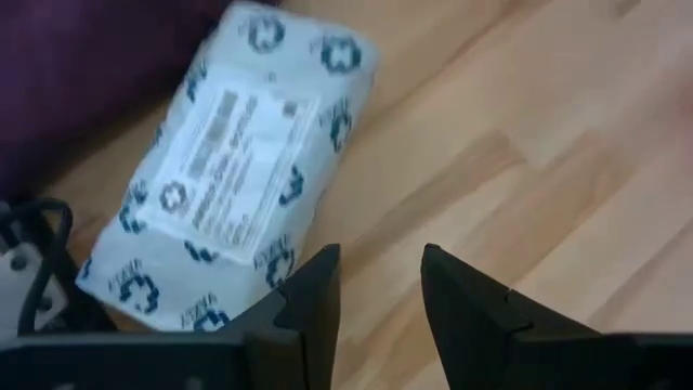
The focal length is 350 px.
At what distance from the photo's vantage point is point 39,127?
0.21m

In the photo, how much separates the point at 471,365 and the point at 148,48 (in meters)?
0.24

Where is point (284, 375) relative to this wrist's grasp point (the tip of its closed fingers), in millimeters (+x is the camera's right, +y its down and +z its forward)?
(-19, 5, -61)

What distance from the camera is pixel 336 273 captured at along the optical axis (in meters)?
0.09

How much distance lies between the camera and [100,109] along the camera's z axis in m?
0.22

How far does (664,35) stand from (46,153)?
0.43 meters

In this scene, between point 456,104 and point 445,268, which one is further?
point 456,104

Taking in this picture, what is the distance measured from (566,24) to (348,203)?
0.20 m

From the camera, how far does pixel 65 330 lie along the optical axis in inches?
7.94

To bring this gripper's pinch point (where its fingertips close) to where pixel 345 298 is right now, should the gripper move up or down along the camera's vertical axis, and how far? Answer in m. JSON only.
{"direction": "down", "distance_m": 0.045}

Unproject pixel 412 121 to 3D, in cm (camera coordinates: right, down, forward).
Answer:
(4.3, -5.4, 24.4)

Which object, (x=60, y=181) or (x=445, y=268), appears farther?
(x=60, y=181)

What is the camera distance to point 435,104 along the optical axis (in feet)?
0.81

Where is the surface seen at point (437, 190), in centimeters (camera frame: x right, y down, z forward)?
(5.9, -0.6, 23.5)

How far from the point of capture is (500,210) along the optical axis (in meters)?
0.23

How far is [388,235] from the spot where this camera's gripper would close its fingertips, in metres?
0.12

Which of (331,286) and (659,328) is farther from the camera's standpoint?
(659,328)

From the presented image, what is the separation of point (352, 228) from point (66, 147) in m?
0.20

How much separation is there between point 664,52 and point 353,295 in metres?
0.28

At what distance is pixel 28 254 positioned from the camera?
21.6 centimetres

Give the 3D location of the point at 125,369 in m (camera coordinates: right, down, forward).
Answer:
(-0.023, 0.018, 0.036)

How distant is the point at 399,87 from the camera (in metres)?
0.25

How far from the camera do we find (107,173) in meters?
0.25

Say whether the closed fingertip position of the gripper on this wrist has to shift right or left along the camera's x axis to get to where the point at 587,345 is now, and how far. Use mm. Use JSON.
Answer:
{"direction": "right", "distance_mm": 18}

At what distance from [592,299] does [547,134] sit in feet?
0.36
